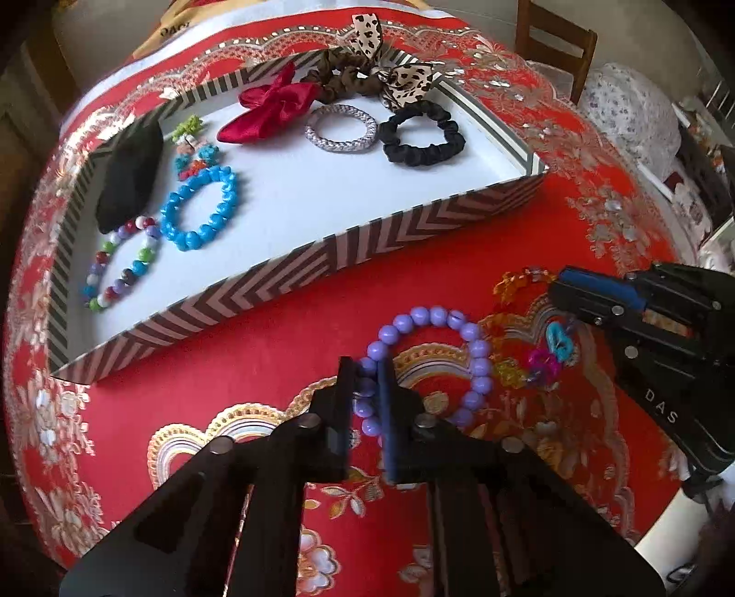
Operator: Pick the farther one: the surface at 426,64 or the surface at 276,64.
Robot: The farther one is the surface at 276,64.
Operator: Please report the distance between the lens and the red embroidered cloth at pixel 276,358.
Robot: Its depth is about 13.0 cm.
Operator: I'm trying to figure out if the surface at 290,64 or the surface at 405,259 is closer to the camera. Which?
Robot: The surface at 405,259 is closer to the camera.
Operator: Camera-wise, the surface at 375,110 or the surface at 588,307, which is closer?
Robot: The surface at 588,307 is nearer.
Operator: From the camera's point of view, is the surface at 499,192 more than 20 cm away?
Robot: No.
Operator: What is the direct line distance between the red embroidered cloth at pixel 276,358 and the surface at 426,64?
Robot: My estimate is 22.0 cm.
